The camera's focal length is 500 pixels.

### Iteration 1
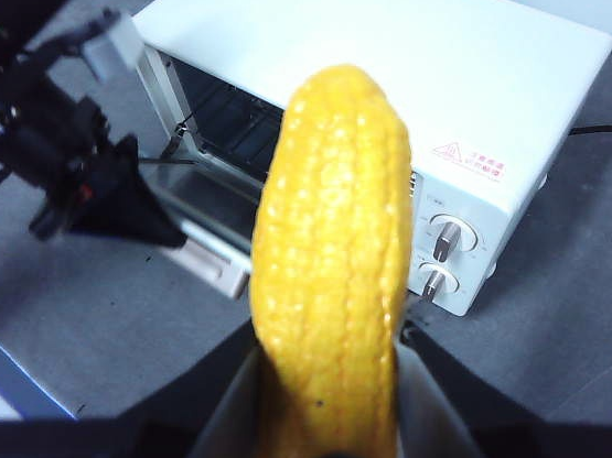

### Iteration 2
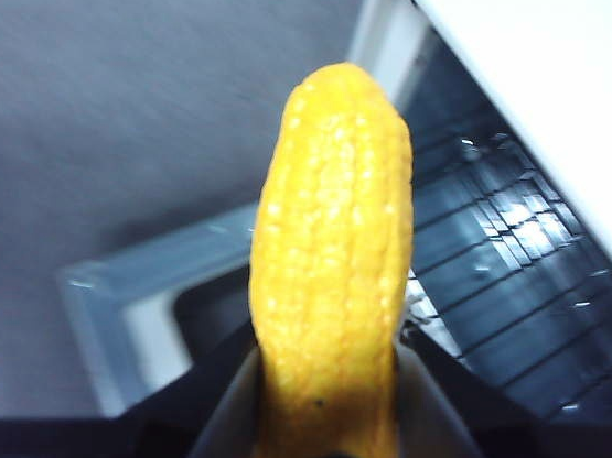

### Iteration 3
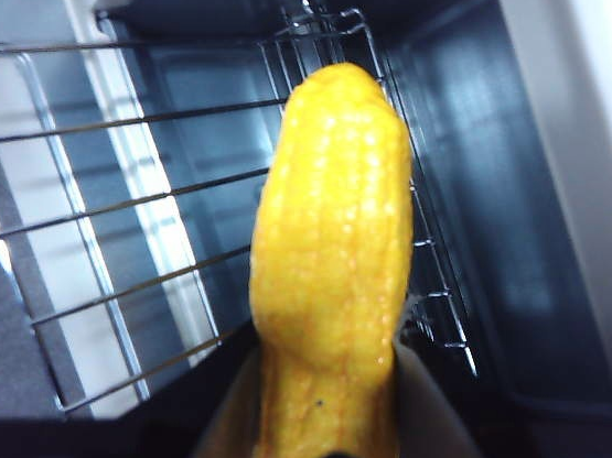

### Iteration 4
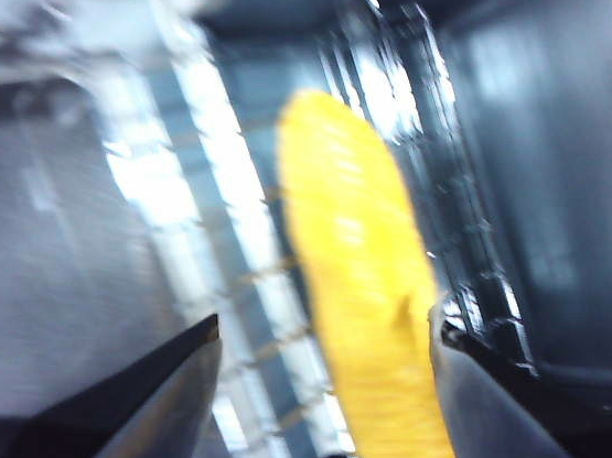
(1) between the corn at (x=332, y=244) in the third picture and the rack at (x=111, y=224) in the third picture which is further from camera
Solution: I think the rack.
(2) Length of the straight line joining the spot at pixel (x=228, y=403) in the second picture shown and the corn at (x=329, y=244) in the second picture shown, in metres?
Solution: My estimate is 0.035 m.
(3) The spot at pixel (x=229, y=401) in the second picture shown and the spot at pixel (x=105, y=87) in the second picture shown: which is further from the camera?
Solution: The spot at pixel (x=105, y=87) in the second picture shown is deeper.
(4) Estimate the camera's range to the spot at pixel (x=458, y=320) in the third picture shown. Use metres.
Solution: Somewhere near 0.296 m.
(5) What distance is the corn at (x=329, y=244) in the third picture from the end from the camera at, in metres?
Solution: Roughly 0.101 m.
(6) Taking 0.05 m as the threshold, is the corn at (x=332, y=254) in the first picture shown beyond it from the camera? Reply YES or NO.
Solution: YES.
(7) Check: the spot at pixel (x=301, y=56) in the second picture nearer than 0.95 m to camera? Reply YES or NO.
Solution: YES.
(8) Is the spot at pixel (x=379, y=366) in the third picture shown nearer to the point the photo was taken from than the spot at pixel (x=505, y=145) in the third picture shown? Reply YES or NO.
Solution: YES.
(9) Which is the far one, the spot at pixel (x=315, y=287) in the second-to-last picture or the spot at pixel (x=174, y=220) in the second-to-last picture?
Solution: The spot at pixel (x=174, y=220) in the second-to-last picture is farther.
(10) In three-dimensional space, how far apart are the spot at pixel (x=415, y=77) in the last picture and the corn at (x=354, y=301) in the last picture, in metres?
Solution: Roughly 0.189 m in a straight line.
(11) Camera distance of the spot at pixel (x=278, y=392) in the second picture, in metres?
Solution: About 0.105 m.
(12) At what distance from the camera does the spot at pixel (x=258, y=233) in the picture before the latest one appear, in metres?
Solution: Depth: 0.109 m.
